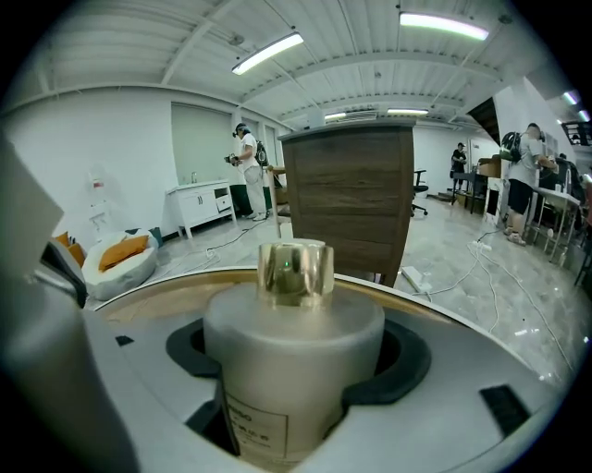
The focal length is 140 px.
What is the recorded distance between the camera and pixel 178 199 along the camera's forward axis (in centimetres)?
163.2

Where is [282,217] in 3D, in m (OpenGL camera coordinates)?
(-0.062, 0.095, -0.762)

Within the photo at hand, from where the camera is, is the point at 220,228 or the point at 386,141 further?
the point at 220,228

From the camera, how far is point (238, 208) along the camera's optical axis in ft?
9.445

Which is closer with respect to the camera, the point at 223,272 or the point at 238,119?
the point at 223,272

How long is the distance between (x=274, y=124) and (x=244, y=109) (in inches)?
50.07

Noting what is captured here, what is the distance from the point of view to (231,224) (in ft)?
7.697

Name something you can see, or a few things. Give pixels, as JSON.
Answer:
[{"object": "frosted container", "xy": [292, 323]}]

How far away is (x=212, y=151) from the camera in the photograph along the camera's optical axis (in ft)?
8.336

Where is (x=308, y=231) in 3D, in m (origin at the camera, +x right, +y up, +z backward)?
(0.062, 0.015, -0.588)

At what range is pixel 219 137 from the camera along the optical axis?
2605 mm

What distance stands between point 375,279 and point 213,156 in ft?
11.613

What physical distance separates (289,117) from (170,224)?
435.8 centimetres

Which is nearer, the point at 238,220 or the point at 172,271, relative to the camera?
the point at 172,271

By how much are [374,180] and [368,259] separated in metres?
0.300

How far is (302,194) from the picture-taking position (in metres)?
0.538

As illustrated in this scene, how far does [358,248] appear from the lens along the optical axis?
520mm

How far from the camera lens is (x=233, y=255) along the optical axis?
123.8 centimetres
